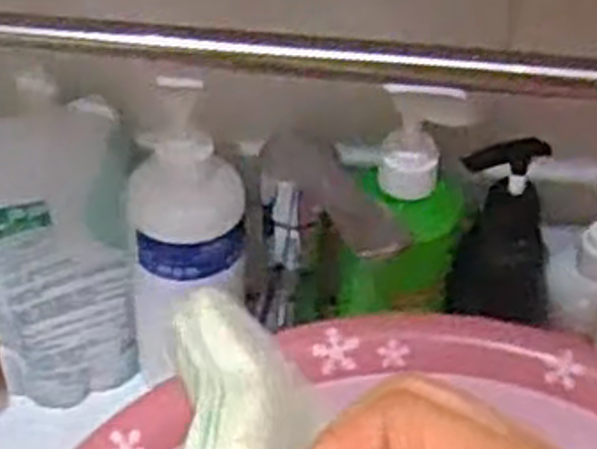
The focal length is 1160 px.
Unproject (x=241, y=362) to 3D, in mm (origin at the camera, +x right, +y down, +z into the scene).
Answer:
(-17, 42, 354)

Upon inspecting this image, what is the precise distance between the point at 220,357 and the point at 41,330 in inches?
14.16

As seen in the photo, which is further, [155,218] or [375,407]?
[155,218]

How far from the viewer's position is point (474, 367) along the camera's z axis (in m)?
0.580

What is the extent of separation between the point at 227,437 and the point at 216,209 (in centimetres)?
33.9

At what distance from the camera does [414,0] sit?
0.621 m

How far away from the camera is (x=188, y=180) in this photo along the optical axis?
634 millimetres

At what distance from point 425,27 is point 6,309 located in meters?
0.286

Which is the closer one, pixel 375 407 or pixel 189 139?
pixel 375 407

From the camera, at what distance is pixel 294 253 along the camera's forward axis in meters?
0.650

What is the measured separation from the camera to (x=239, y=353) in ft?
1.183

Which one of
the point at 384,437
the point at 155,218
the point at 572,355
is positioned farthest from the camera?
the point at 155,218

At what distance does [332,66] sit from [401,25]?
0.349ft

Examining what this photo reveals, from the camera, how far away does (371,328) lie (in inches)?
23.31

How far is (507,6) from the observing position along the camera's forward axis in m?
0.600

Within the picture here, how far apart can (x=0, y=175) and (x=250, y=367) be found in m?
0.323

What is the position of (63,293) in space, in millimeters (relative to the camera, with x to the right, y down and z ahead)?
(-138, 40, 686)

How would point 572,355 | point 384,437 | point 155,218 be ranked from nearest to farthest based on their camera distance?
point 384,437, point 572,355, point 155,218

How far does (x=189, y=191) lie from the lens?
2.090ft

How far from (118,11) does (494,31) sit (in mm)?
207

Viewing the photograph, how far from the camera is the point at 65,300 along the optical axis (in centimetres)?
68.9

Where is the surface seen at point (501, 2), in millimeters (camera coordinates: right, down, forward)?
(107, -116, 600)

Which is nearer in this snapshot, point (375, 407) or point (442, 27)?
point (375, 407)
